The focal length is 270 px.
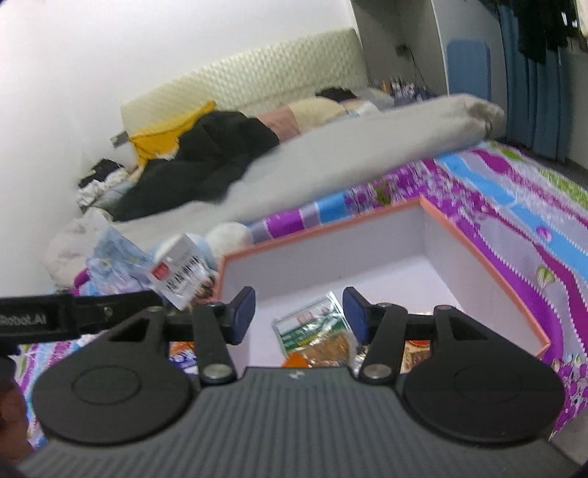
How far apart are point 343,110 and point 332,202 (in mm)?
712

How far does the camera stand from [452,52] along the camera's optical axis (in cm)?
125.7

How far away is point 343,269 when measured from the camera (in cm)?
45.4

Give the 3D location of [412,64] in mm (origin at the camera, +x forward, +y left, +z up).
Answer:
(1704, -877, 1265)

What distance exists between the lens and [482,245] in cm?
40.4

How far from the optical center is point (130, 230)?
738mm

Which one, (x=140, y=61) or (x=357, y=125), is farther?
(x=140, y=61)

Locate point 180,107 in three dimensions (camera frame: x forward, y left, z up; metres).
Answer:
(1.621, 0.807, 0.828)

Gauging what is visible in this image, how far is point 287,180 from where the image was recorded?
0.705m

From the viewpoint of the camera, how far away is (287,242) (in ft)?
1.366

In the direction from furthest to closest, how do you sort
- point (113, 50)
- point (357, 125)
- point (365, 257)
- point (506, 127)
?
point (506, 127) > point (113, 50) > point (357, 125) > point (365, 257)

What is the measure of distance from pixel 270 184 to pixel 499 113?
867 mm

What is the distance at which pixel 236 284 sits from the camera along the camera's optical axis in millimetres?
432

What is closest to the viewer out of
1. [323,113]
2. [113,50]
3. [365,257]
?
[365,257]

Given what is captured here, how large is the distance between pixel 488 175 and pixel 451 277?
415mm

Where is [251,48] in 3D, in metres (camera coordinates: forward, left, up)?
(1.577, 0.324, 1.249)

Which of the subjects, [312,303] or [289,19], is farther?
[289,19]

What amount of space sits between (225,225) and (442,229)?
0.383 metres

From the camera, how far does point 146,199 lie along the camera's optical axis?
2.549 feet

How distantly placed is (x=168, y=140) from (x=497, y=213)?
178.4 centimetres

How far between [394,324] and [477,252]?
0.266 metres

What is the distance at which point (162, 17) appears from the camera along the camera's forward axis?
1315 millimetres
